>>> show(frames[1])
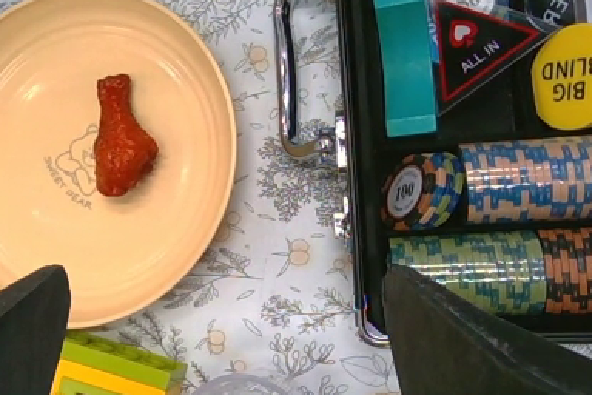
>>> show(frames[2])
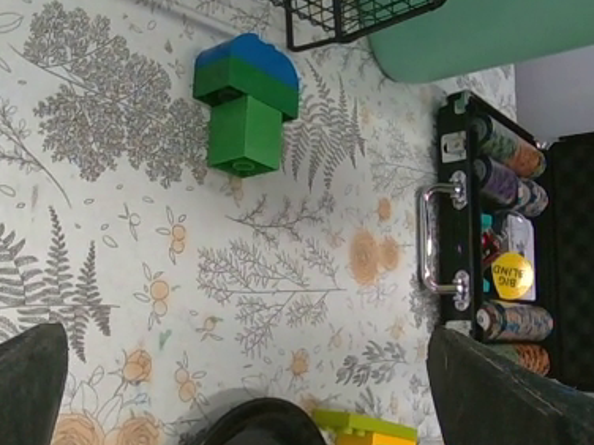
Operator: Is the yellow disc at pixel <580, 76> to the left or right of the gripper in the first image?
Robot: Right.
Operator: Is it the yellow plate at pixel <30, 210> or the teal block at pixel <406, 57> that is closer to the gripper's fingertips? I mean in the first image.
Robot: The teal block.
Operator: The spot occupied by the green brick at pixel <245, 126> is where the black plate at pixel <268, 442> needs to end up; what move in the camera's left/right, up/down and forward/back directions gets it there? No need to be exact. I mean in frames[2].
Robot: 1 centimeter left, 19 centimeters up and 3 centimeters back.
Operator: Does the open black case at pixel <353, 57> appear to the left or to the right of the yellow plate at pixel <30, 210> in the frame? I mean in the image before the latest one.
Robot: Right.
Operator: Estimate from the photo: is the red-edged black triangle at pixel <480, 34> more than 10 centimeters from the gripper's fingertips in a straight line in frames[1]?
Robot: Yes.
